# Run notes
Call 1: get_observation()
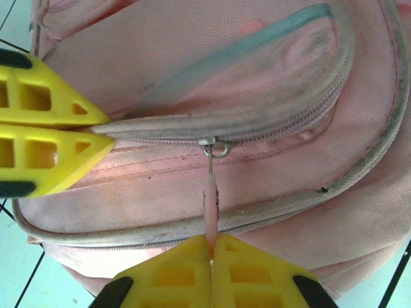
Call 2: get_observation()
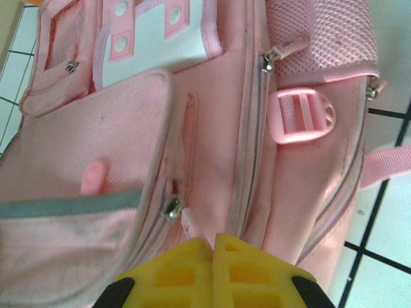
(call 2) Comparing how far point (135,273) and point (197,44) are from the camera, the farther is point (197,44).
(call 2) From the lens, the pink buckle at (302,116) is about 14.7 centimetres away.
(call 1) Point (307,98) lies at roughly 10.7 centimetres from the camera.
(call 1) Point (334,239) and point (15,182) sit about 14.0 centimetres from each other.
